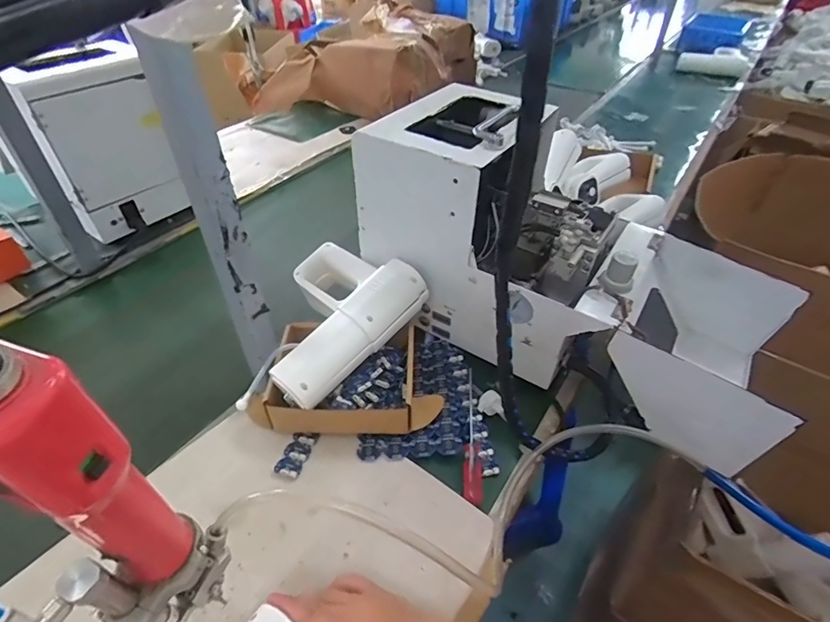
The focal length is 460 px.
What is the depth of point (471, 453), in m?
0.524
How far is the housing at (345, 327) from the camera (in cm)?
57.1
